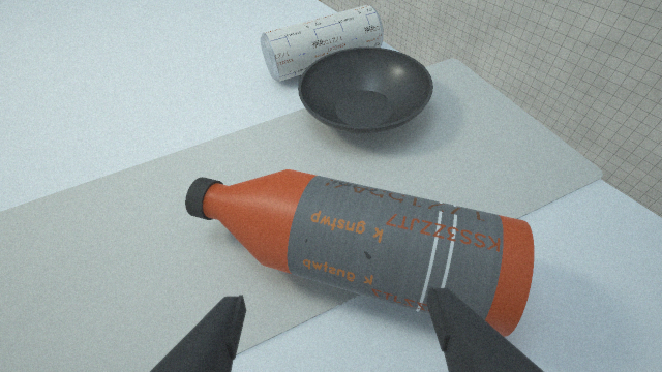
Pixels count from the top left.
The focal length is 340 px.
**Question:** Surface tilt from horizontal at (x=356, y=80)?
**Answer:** ~33 degrees

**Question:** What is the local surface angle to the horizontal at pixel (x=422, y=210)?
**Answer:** ~17 degrees

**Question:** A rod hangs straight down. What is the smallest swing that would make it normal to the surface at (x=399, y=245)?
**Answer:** ~26 degrees

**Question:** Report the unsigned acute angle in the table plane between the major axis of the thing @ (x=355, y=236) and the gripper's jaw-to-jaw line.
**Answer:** ~20 degrees

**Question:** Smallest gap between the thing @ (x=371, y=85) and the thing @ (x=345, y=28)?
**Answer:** ~11 mm

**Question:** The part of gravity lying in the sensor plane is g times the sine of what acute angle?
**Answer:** ~38 degrees

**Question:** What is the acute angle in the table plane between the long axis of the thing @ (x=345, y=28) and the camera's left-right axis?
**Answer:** ~23 degrees

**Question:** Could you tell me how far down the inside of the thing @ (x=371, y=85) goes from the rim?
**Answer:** ~30 mm

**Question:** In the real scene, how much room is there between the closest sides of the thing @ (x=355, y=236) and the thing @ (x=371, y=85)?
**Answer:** ~67 mm

